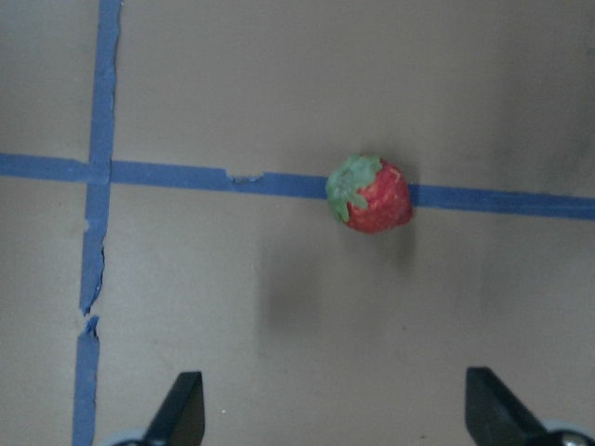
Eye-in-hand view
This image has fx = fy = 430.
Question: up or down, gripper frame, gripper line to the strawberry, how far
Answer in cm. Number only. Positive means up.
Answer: +7.0

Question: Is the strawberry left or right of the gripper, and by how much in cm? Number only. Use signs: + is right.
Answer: +1.3

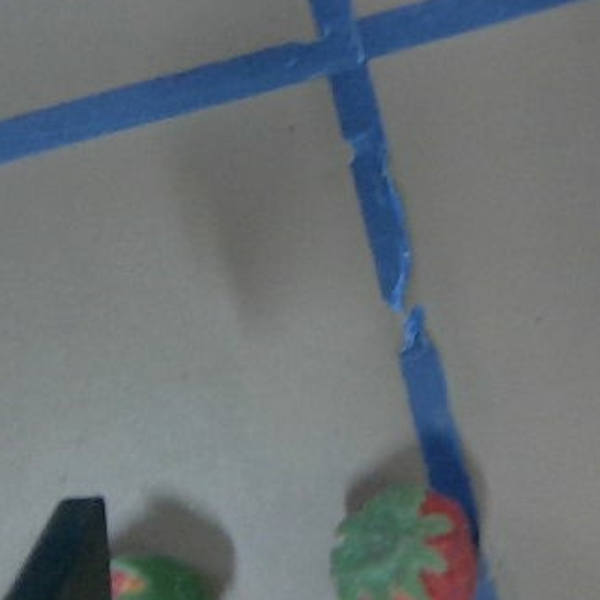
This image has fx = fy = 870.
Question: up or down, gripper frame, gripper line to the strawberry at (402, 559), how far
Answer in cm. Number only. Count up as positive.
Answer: -2.0

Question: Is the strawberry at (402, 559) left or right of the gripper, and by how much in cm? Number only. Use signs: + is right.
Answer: +0.9

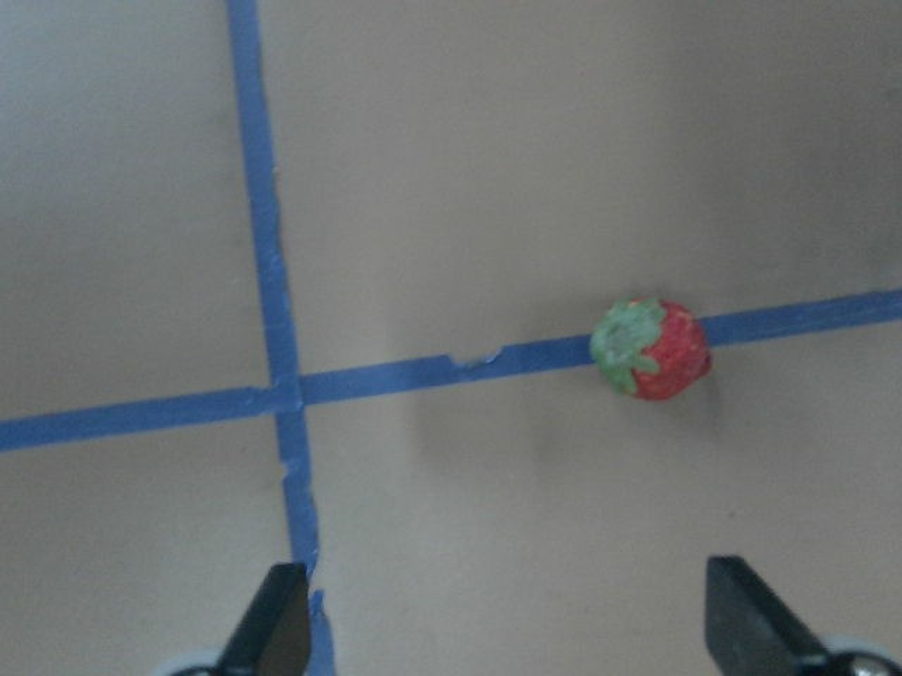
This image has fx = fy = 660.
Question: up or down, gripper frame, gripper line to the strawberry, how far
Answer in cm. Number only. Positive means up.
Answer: +5.3

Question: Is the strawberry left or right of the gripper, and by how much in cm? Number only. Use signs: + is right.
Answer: +4.2

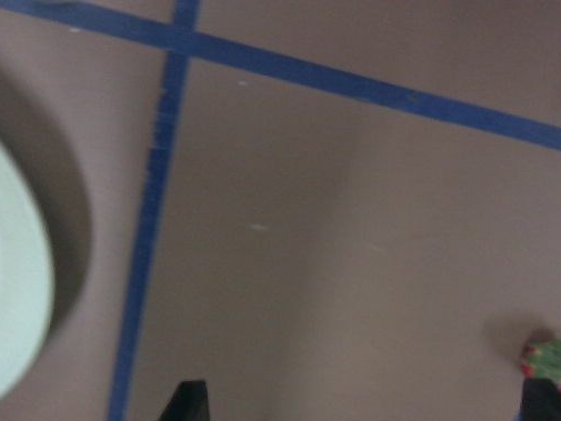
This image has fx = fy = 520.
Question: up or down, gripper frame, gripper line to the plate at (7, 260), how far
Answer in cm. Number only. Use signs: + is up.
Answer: +2.5

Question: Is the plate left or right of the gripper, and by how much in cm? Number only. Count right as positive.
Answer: -15.5

